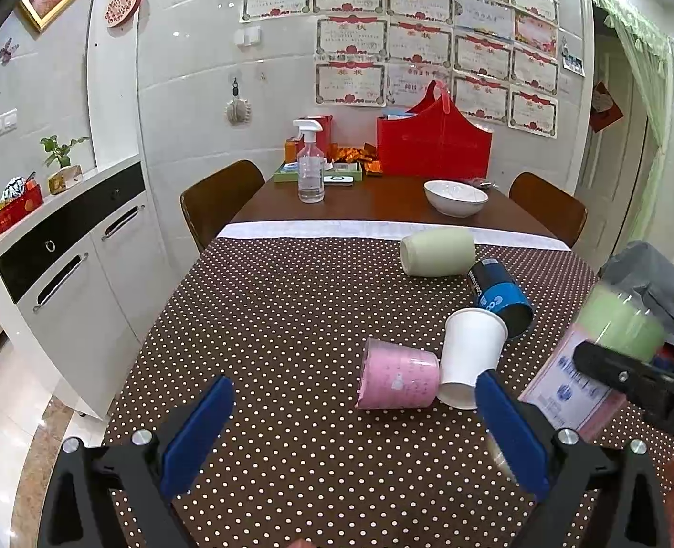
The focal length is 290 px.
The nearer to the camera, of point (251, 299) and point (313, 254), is point (251, 299).
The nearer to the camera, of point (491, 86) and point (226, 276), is point (226, 276).
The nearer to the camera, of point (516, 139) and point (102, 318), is point (102, 318).
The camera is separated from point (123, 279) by 41.4 inches.
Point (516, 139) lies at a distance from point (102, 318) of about 75.4 inches.
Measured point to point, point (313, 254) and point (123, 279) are 41.3 inches apart.
